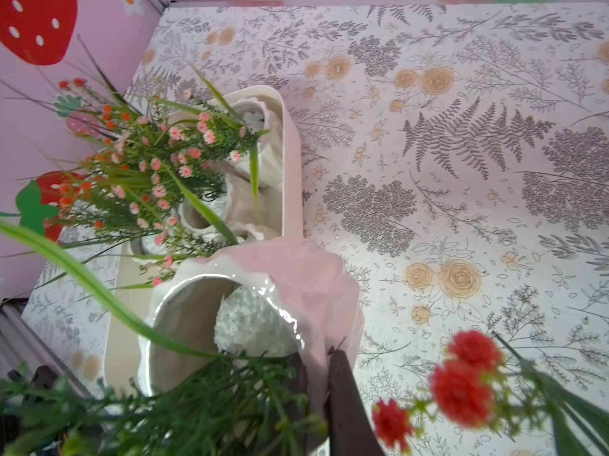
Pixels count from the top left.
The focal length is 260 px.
- Would you say the surface at (554, 278) lies more than 200mm from where the camera is?
- yep
- Is the surface at (64, 98) more than 800mm from where the picture was taken?
- nope
- is the surface at (557, 80) nearer to camera compared to the surface at (374, 70)
- yep
- nearer the camera? the surface at (541, 195) or the surface at (209, 276)
- the surface at (209, 276)
- Checking: how far is the surface at (418, 353) from my camera right now (millimeters)? Roughly is fine.
- about 274mm
- Can you measure the surface at (557, 80) to the surface at (418, 353) (millimeters)? Roughly is fine.
- about 328mm
